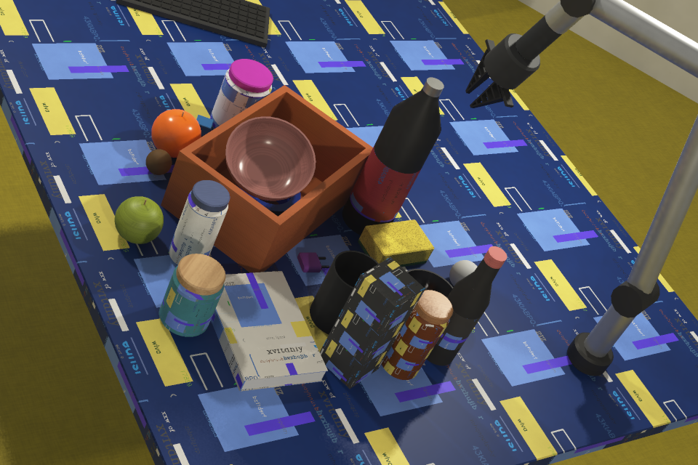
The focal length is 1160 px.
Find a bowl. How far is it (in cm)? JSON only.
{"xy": [270, 158], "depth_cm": 189.2}
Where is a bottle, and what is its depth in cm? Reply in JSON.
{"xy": [467, 306], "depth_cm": 175.9}
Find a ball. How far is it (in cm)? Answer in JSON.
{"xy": [158, 162], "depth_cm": 190.1}
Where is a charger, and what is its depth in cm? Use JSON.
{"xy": [310, 262], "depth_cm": 189.0}
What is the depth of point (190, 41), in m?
2.232
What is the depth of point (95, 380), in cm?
247.5
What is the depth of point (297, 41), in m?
2.363
